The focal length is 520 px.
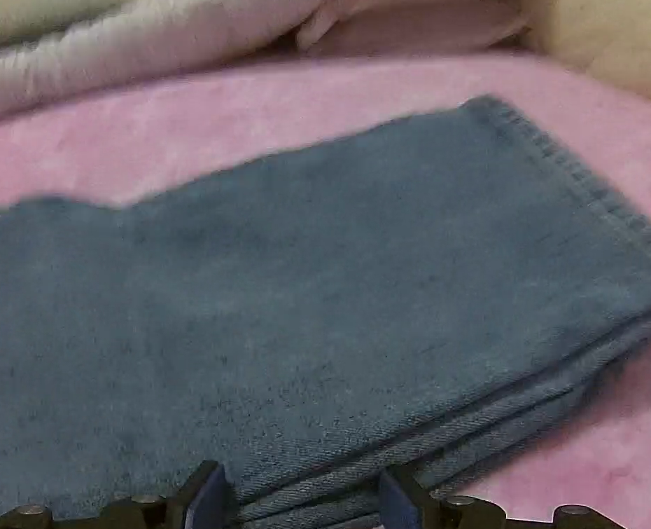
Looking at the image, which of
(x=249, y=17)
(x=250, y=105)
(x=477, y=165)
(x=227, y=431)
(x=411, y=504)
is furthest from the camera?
(x=249, y=17)

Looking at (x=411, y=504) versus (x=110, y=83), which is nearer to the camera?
(x=411, y=504)

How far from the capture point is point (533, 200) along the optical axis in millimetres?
225

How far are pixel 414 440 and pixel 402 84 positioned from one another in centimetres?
56.0

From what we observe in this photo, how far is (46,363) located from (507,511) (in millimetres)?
163

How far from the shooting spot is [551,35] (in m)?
0.75

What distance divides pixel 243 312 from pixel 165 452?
6.0cm

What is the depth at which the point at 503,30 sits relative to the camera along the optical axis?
0.79 metres

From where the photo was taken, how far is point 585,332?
14.9 centimetres

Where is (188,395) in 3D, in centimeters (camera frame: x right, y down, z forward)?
(-4.2, 4.0, 15.2)

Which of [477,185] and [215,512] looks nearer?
[215,512]

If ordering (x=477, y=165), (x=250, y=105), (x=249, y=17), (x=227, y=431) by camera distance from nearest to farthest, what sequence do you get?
(x=227, y=431)
(x=477, y=165)
(x=250, y=105)
(x=249, y=17)

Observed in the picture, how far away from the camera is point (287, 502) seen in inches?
4.85

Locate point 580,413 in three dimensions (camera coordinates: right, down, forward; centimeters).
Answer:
(9.8, 5.3, 17.4)

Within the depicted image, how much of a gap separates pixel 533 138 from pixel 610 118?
0.37 meters

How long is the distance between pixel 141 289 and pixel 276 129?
0.32 metres

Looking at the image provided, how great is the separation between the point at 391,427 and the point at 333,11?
2.340ft

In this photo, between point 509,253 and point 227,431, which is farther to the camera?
point 509,253

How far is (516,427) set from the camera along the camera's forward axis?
0.461ft

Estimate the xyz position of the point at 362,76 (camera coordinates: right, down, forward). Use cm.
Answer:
(5.0, -24.6, 64.6)

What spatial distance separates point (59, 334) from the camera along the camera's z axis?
17.5 cm

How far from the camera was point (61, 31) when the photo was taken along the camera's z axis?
694 mm

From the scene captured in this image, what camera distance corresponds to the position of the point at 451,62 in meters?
0.72
